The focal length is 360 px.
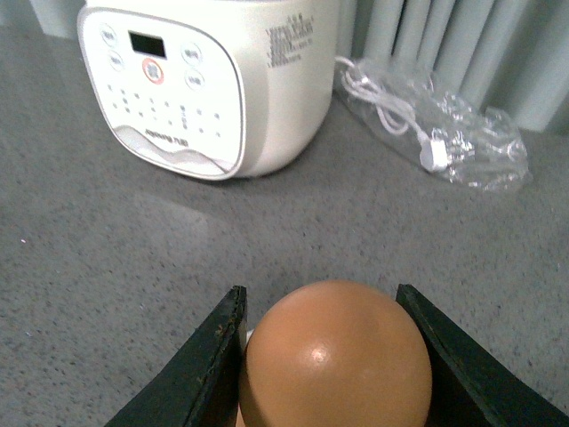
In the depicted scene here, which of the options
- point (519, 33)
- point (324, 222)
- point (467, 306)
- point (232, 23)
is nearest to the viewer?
point (232, 23)

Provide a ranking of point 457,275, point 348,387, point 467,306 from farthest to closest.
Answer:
point 457,275
point 467,306
point 348,387

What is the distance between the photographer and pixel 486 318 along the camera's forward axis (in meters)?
0.26

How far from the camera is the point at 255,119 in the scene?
0.911 feet

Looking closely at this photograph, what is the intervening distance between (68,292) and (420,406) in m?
0.27

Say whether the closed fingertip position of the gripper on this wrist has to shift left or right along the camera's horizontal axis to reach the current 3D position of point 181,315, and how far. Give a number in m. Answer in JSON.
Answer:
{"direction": "left", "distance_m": 0.081}

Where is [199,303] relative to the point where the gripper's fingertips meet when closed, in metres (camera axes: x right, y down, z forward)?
(-0.070, 0.040, 0.156)

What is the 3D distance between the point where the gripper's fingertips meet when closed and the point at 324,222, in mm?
224

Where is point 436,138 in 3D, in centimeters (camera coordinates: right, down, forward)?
(16.0, -8.4, 37.2)

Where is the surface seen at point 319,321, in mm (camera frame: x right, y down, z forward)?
(7, 22, 74)

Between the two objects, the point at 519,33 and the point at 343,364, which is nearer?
the point at 343,364

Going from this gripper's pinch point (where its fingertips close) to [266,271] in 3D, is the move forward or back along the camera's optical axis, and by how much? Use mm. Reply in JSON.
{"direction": "forward", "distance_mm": 179}

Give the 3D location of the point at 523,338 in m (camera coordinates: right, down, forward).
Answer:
(0.168, 0.085, 0.247)

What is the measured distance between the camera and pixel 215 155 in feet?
0.98

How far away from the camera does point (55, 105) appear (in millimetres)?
457

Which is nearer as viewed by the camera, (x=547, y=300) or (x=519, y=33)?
(x=547, y=300)

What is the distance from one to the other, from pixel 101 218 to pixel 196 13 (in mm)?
190

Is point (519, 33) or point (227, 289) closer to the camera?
point (227, 289)

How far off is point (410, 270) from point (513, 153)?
0.602 feet

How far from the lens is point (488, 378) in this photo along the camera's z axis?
0.07 meters

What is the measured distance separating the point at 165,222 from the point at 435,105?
0.30m

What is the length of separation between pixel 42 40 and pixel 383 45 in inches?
23.16

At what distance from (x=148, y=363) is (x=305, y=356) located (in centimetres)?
18.9

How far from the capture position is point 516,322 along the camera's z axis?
0.26 metres

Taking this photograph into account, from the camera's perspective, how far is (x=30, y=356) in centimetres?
22.3

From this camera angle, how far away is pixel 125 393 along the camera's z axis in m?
0.21

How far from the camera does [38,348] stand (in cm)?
22.7
